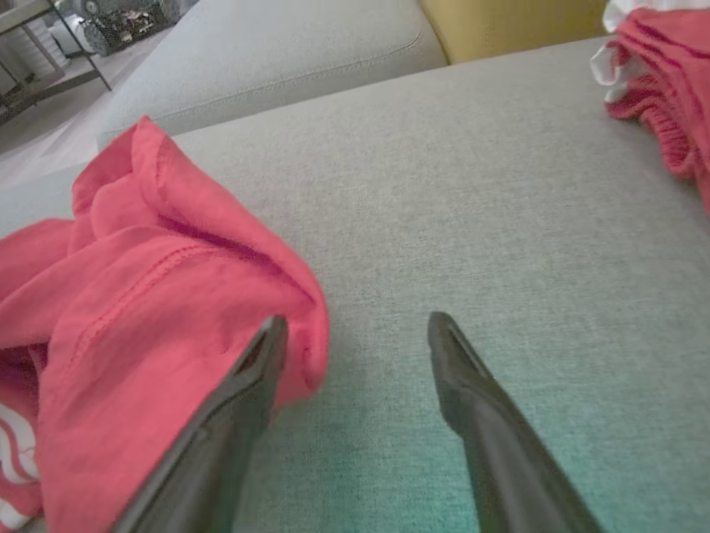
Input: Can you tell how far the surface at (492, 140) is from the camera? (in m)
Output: 0.230 meters.
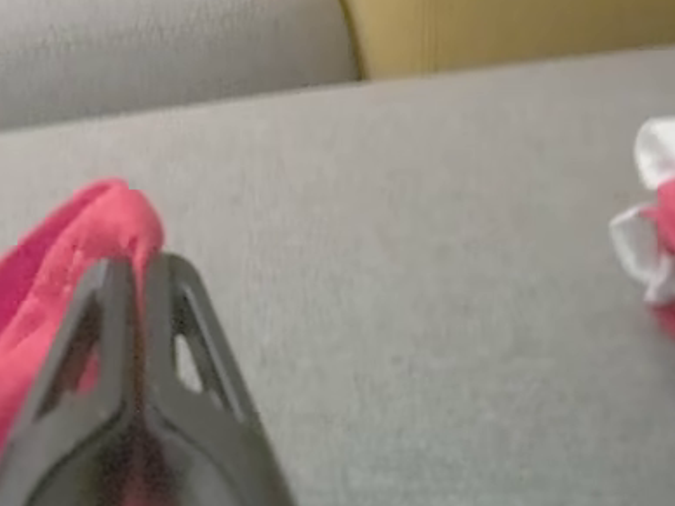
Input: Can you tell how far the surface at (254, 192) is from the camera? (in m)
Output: 0.320 meters.
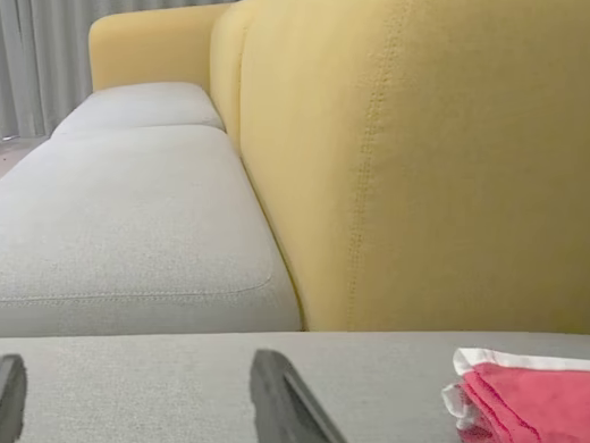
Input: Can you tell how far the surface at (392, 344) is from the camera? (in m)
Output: 0.502 meters.
